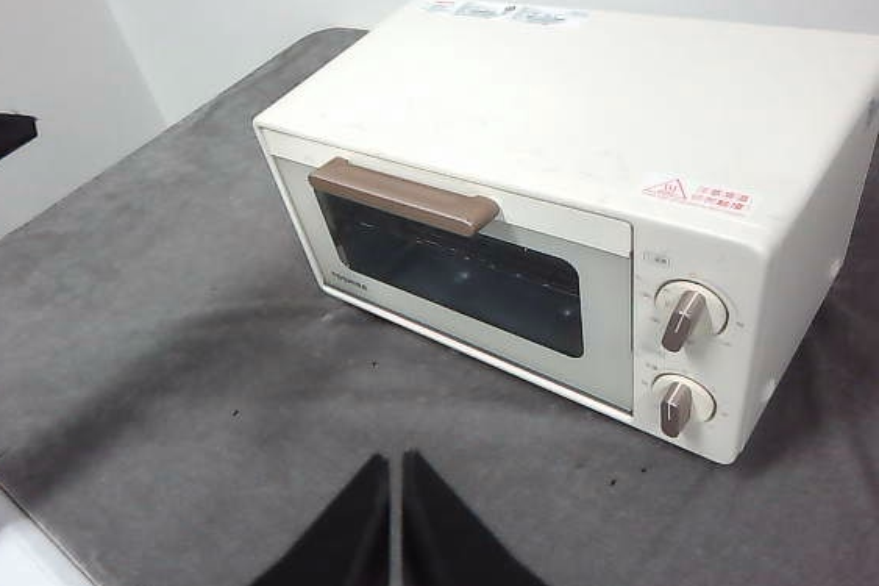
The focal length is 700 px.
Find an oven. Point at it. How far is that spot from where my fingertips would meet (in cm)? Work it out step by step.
Where the fingertips would meet: pixel (397, 476), depth ≈ 12.3 cm
Oven: pixel (583, 108), depth ≈ 42.8 cm
Ahead = object depth − fingertip depth = 42.8 − 12.3 = 30.5 cm
Right of the fingertips ≈ 11.5 cm
Down from the fingertips ≈ -15.0 cm
Distance = √(ahead² + right² + down²) = √(30.5² + 11.5² + (-15.0)²) = 35.9 cm
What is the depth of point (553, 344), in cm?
47.6
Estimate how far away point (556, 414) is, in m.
0.519
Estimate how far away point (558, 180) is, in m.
0.386
